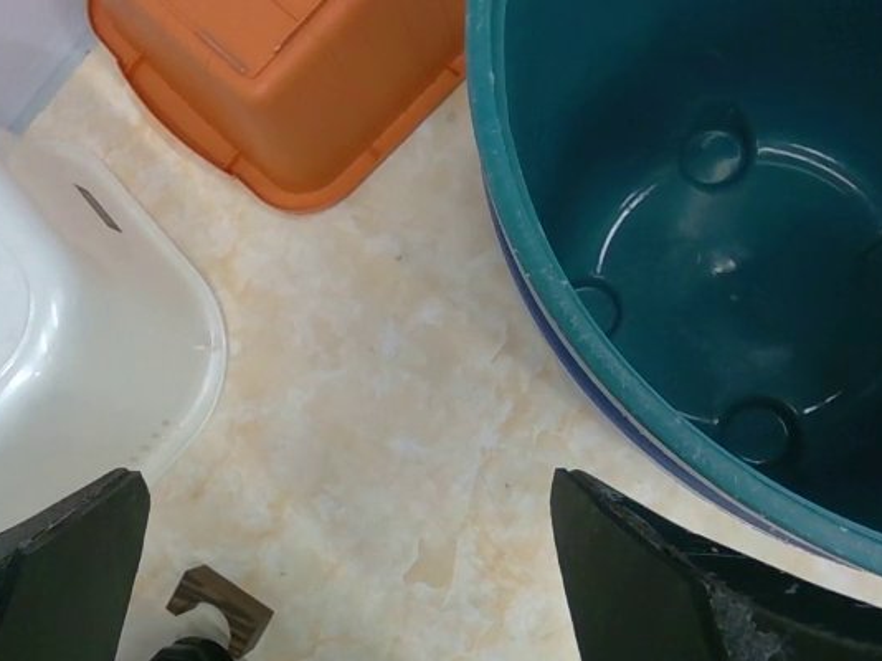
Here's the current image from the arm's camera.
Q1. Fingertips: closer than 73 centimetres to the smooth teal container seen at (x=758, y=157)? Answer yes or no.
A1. yes

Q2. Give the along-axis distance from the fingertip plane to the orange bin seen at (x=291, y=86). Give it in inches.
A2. The along-axis distance from the fingertips to the orange bin seen at (x=291, y=86) works out to 12.4 inches.

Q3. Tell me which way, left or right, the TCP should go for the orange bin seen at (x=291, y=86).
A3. Measured against the claw, the orange bin seen at (x=291, y=86) lies left.

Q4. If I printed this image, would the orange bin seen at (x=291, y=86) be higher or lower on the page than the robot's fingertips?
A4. In the image, the orange bin seen at (x=291, y=86) appears higher than the robot's fingertips.

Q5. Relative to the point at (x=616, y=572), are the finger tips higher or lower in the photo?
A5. The finger tips are higher in the photo.

